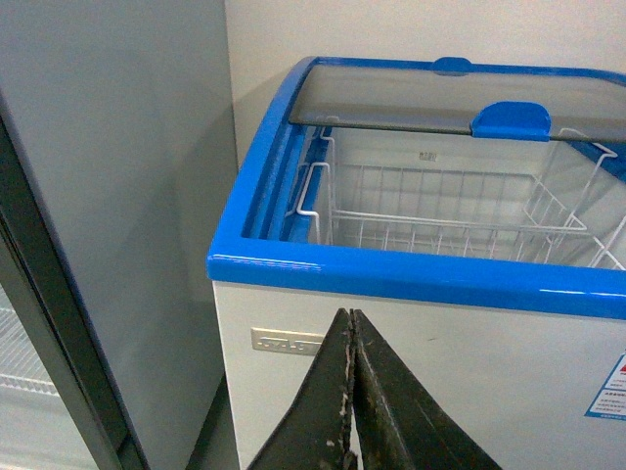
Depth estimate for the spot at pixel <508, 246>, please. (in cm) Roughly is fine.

66

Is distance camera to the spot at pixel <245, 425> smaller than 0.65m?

Yep

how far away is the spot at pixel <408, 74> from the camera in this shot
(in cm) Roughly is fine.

59

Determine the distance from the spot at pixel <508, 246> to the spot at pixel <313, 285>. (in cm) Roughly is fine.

51

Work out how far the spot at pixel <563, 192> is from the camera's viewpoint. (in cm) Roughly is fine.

66

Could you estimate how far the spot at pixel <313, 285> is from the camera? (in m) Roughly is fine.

0.28

